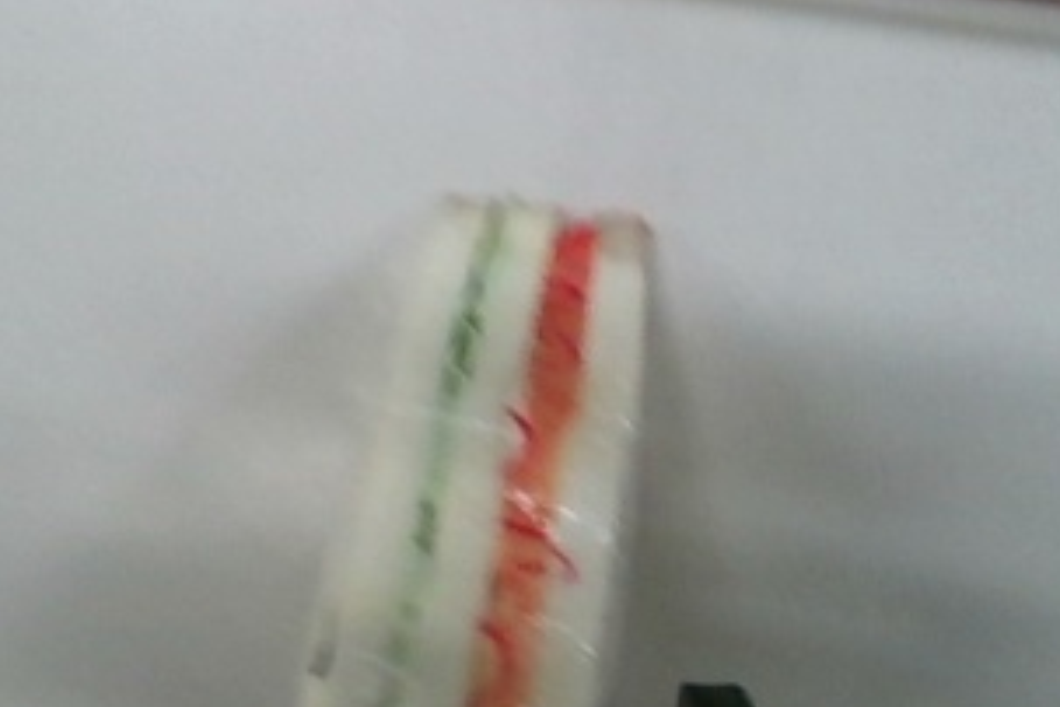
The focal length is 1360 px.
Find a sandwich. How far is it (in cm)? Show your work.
Location: (481, 565)
Edge pixels: (335, 527), (622, 575)
Apparent span = √((622 - 335)² + (575 - 527)²) = 291 px
Real span ≈ 5.6 cm
Distance from the camera = focal length · real span / apparent span = 1360 · 5.6 / 291 = 26.2 cm
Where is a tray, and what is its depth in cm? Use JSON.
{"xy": [64, 288], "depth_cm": 32.8}
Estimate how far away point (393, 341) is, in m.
0.294
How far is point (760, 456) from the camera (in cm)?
31.6
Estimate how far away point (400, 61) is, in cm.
31.0
